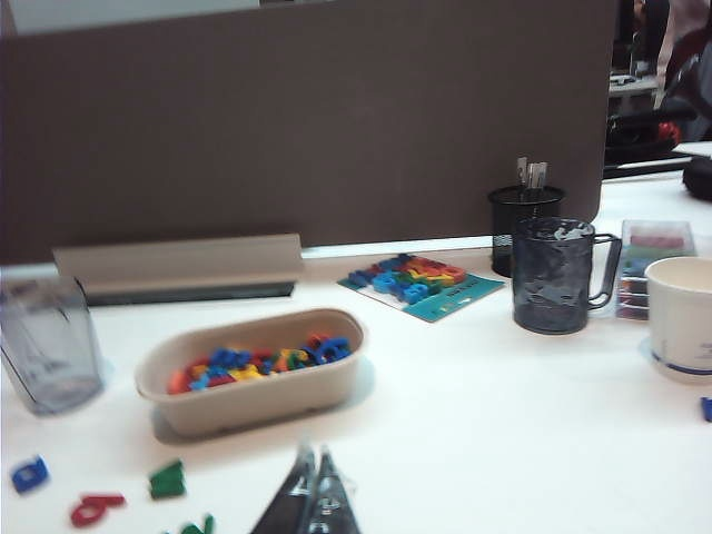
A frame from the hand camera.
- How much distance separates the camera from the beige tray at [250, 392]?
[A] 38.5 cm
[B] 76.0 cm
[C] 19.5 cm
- [A] 38.5 cm
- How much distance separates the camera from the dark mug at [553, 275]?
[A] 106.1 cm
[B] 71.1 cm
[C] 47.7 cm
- [C] 47.7 cm
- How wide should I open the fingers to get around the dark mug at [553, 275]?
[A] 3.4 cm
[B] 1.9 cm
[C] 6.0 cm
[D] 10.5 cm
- [D] 10.5 cm
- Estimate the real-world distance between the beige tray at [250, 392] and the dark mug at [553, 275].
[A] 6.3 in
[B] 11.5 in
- [B] 11.5 in
